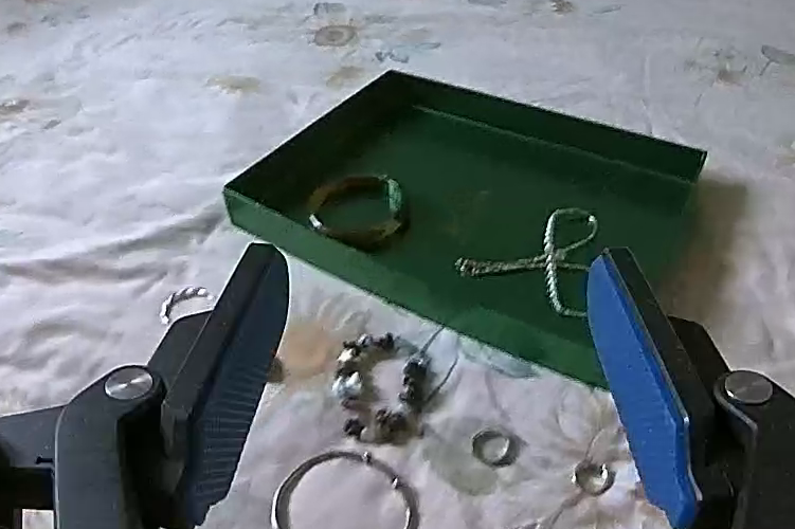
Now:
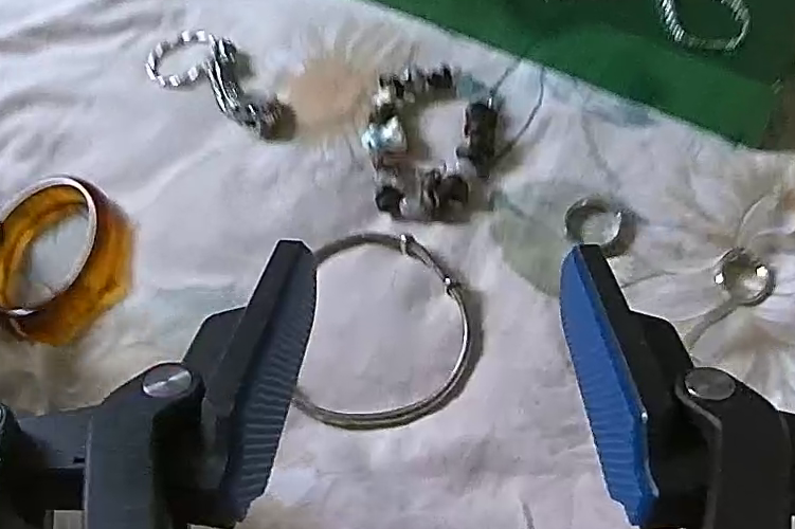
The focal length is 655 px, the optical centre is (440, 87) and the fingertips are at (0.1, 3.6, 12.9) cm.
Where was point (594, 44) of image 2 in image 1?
[496, 318]
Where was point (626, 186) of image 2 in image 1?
[513, 420]
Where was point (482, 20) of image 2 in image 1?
[415, 296]
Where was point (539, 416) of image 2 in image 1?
out of view
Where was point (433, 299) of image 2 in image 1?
[385, 494]
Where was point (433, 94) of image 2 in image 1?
[381, 353]
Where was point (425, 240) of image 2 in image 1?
[379, 456]
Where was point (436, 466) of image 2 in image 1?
out of view
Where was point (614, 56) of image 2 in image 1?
[509, 327]
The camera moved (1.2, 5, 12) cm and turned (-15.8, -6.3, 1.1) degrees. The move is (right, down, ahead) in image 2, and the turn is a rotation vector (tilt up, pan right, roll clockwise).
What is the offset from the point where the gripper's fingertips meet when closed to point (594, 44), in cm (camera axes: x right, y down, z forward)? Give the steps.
Same point in image 1: (496, 318)
Lens distortion: too large to triangulate
Depth by eye ≈ 25.5 cm
Right of the camera = (x - centre x) · depth / focal length = (594 - 440) · 25.5 / 655 = 6.0 cm
Down from the camera = (y - centre y) · depth / focal length = (44 - 87) · 25.5 / 655 = -1.7 cm
Offset = (right, down, depth) - fingertips = (6.0, -1.7, 25.5) - (0.1, 3.6, 12.9) = (5.9, -5.3, 12.6) cm
Between the fingers? no
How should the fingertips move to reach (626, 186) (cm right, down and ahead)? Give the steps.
Same point in image 1: (513, 420)
Lens distortion: too large to triangulate
Depth by eye ≈ 22.7 cm
Right of the camera ≈ 6.7 cm
Down from the camera ≈ 3.6 cm
Offset = (right, down, depth) - fingertips = (6.7, 3.6, 22.7) - (0.1, 3.6, 12.9) = (6.6, 0.0, 9.8) cm
Between the fingers? no
